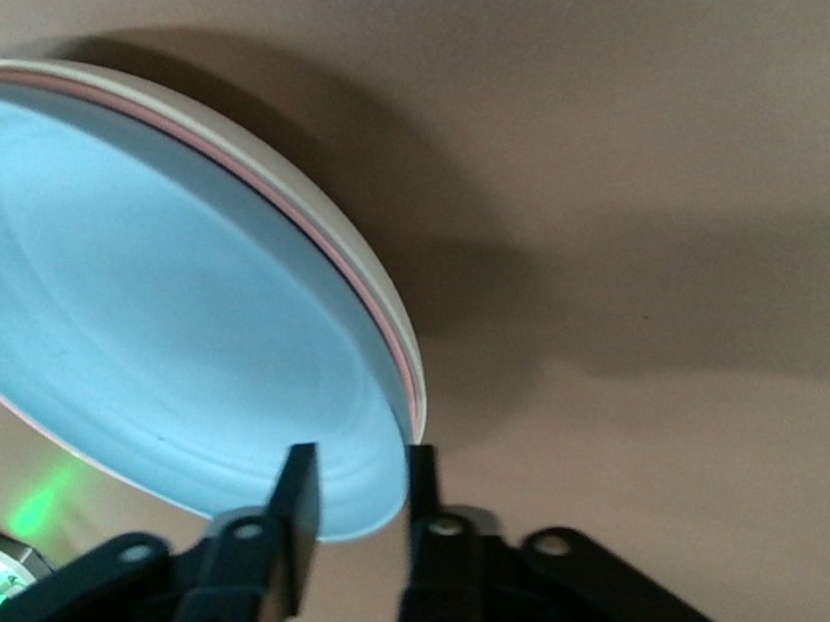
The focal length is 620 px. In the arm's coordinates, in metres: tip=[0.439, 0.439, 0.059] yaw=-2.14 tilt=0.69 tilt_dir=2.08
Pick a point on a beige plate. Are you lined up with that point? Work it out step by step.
Beige plate: at (294, 181)
Where the gripper would land if it went straight down: (430, 325)
Offset right in the image ≈ -0.030 m
Offset up in the image ≈ 0.065 m
Image right, in the arm's axes = (cos(yaw), sin(yaw)) = (cos(-2.14), sin(-2.14)) = (-0.539, -0.842)
Image up, in the arm's axes = (-sin(yaw), cos(yaw)) = (0.842, -0.539)
Move = offset right × image right + offset up × image up = -0.030 × (-0.539, -0.842) + 0.065 × (0.842, -0.539) = (0.071, -0.010) m
New position = tip + move = (0.439, 0.439) + (0.071, -0.010) = (0.510, 0.429) m
Length of the move = √(0.071² + (-0.010)²) = 0.072 m
Lined up (within 0.02 m)? 0.072 ≥ 0.02, so no
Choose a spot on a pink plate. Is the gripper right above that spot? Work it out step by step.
Pink plate: at (362, 284)
Where the gripper would land if it went straight down: (430, 325)
Offset right in the image ≈ -0.009 m
Offset up in the image ≈ 0.044 m
Image right, in the arm's axes = (cos(yaw), sin(yaw)) = (cos(-2.14), sin(-2.14)) = (-0.539, -0.842)
Image up, in the arm's axes = (-sin(yaw), cos(yaw)) = (0.842, -0.539)
Move = offset right × image right + offset up × image up = -0.009 × (-0.539, -0.842) + 0.044 × (0.842, -0.539) = (0.042, -0.016) m
New position = tip + move = (0.439, 0.439) + (0.042, -0.016) = (0.481, 0.423) m
Length of the move = √(0.042² + (-0.016)²) = 0.045 m
Lined up (within 0.02 m)? 0.045 ≥ 0.02, so no
